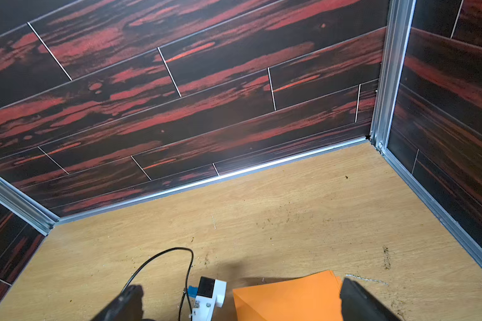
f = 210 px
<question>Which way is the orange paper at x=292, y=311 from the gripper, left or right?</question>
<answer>Right</answer>
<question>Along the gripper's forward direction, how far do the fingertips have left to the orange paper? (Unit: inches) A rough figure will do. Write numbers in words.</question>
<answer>Seven inches</answer>
